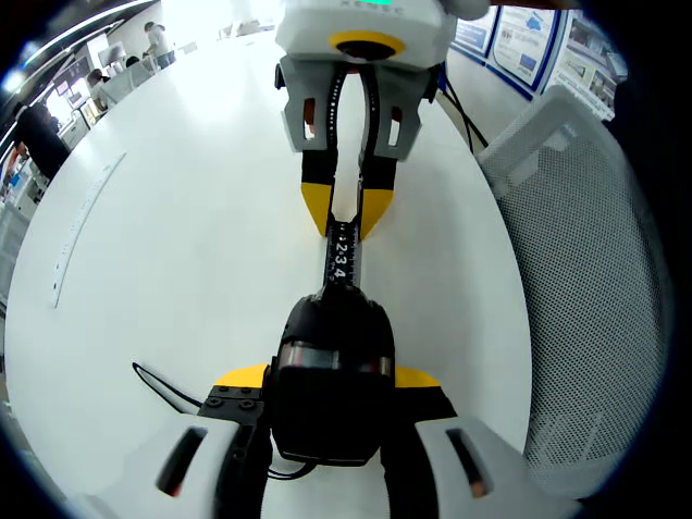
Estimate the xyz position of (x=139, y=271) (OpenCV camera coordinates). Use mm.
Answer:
(-190, 10, 148)

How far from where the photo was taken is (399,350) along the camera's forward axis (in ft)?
0.481

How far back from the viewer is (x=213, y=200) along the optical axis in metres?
0.187

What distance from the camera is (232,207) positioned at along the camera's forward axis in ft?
0.608

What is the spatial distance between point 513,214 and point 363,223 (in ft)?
0.697

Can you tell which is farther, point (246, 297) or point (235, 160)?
point (235, 160)

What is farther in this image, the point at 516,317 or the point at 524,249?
the point at 524,249

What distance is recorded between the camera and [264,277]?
0.160 meters

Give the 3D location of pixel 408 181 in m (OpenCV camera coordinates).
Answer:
(0.064, -0.080, 0.218)

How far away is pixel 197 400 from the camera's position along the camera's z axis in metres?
0.113

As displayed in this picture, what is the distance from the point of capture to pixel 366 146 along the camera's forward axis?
0.134m

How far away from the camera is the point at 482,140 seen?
69.71 inches

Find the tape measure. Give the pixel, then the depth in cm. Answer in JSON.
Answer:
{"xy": [330, 416], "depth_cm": 5.9}

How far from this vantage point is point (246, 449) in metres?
0.044

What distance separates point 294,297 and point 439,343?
110 mm

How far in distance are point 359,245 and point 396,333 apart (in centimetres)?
7.0
